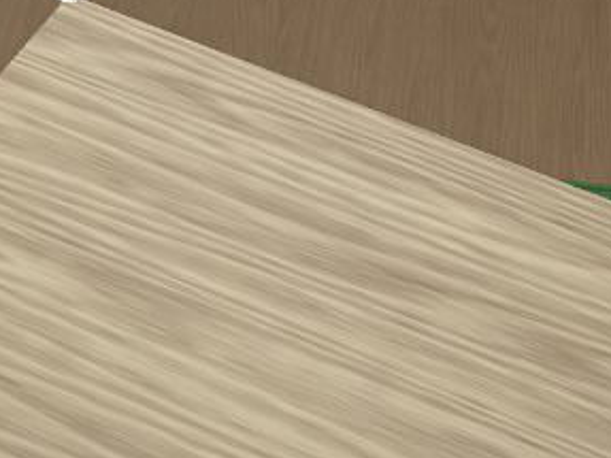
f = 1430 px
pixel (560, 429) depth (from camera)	61 cm
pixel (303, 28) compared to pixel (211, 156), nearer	pixel (211, 156)
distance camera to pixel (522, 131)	245 cm
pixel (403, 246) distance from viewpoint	67 cm
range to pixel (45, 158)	70 cm
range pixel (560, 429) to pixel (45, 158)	28 cm
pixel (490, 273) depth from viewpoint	66 cm
